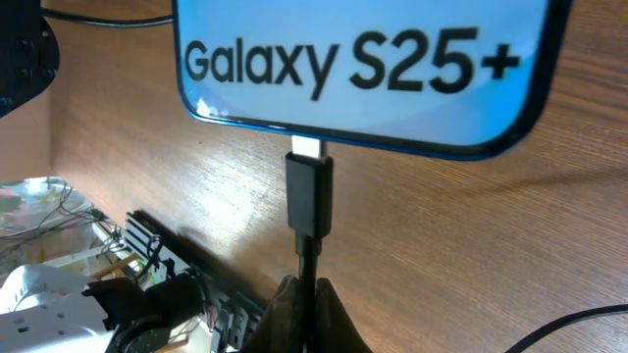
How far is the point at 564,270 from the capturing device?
0.801ft

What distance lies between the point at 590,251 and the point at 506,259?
0.055m

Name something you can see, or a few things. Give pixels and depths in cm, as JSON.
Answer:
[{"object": "silver tongue", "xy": [306, 148], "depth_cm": 7.8}, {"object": "charger", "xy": [309, 260], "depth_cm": 9.2}]

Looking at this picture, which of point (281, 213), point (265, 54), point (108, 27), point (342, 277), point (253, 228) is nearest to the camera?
point (265, 54)

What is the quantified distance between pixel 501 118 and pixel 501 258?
27.2cm

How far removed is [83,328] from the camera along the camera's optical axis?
0.971ft

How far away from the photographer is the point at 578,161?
231 millimetres

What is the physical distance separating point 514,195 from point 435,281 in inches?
4.17

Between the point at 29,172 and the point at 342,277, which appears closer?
the point at 342,277

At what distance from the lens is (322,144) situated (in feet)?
0.251

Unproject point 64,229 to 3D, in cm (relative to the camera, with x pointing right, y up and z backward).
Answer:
(-174.3, -38.4, -222.6)

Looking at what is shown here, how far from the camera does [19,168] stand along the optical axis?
68.6cm

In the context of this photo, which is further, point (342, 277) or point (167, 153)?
point (167, 153)

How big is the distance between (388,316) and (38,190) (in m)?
2.522

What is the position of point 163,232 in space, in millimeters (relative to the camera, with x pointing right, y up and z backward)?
(-245, -95, -525)

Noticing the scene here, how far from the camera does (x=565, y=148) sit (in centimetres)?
23.4

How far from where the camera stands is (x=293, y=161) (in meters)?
0.080

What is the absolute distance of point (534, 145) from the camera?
24.4 centimetres
